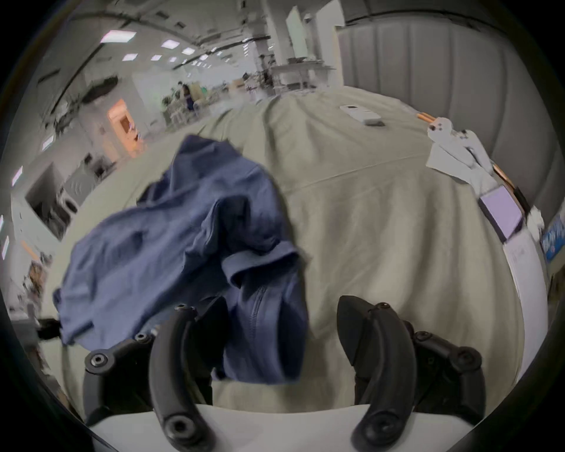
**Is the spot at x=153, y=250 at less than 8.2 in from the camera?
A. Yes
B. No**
A

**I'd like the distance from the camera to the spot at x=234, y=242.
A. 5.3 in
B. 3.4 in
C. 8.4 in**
A

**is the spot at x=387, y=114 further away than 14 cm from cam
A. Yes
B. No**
A

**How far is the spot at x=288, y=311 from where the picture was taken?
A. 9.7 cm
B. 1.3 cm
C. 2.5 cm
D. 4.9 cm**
A

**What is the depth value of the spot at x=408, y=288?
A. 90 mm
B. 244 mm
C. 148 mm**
A

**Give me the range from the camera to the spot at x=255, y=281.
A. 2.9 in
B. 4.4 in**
B

